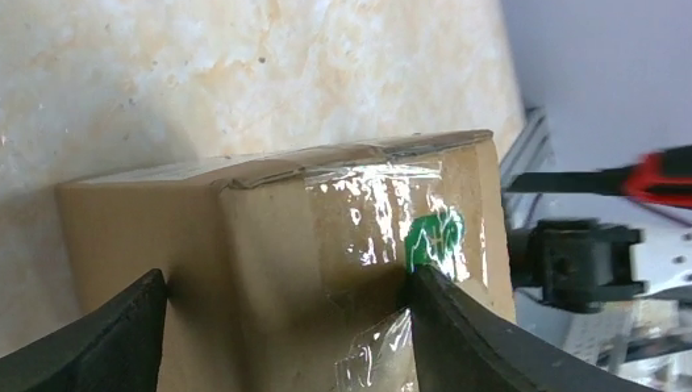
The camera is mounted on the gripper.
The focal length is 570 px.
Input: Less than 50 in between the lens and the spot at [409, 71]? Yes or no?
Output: yes
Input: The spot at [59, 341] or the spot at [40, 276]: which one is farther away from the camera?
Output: the spot at [40, 276]
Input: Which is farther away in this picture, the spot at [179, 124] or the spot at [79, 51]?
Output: the spot at [179, 124]
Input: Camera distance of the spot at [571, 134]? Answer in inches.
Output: 33.6 in
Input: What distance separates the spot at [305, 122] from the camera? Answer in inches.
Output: 16.1 in
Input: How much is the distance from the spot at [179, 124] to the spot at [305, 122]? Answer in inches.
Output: 4.5 in
